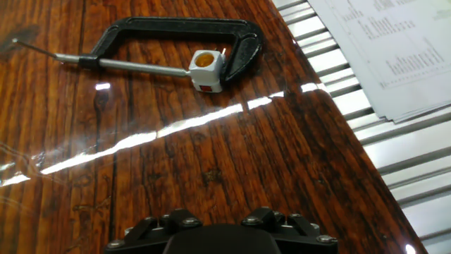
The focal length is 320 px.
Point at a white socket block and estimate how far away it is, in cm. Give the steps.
Location: (204, 75)
Edges: (204, 92), (207, 50)
Apparent span = √((207 - 204)² + (92 - 50)²) = 42 px
Actual span ≈ 5.9 cm
Distance from the camera = focal length · actual span / apparent span = 320 · 5.9 / 42 = 45.0 cm
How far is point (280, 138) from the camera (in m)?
0.41
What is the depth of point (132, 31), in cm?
56.9
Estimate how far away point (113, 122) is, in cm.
48.2
